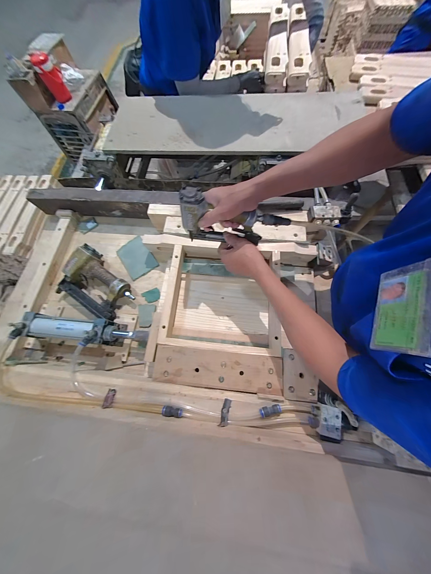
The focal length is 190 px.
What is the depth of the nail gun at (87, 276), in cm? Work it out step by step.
Edges: (69, 257), (133, 300)
True size ≈ 22.2 cm
Size in pixels = sqrt((133 - 69)^2 + (300 - 257)^2) = 77 px
Depth = focal length * true size / size in pixels = 190 * 22.2 / 77 = 54.8 cm
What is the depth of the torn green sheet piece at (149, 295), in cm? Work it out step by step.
Edges: (142, 297), (159, 290)
True size ≈ 5.5 cm
Size in pixels = sqrt((159 - 142)^2 + (297 - 290)^2) = 18 px
Depth = focal length * true size / size in pixels = 190 * 5.5 / 18 = 58.1 cm
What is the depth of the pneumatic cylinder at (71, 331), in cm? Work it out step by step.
Edges: (11, 324), (148, 336)
True size ≈ 35.3 cm
Size in pixels = sqrt((148 - 11)^2 + (336 - 324)^2) = 138 px
Depth = focal length * true size / size in pixels = 190 * 35.3 / 138 = 48.6 cm
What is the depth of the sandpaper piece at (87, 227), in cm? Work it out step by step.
Edges: (78, 230), (96, 221)
True size ≈ 7.1 cm
Size in pixels = sqrt((96 - 78)^2 + (230 - 221)^2) = 20 px
Depth = focal length * true size / size in pixels = 190 * 7.1 / 20 = 67.5 cm
